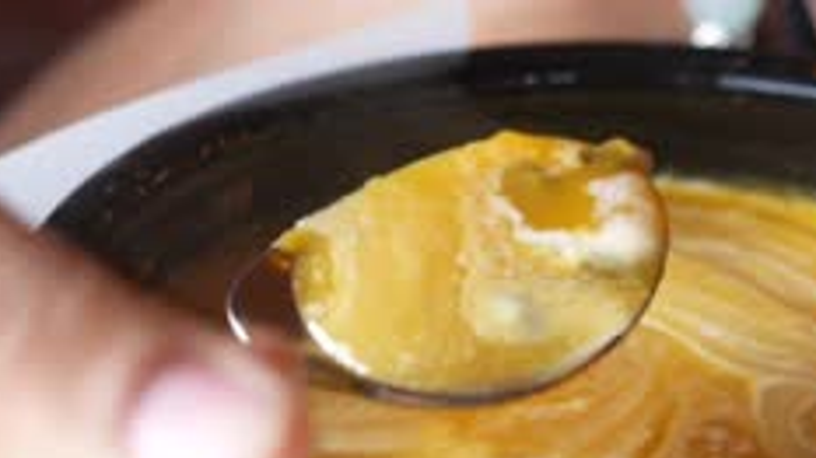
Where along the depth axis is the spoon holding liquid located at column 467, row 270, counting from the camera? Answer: roughly 16.0 in
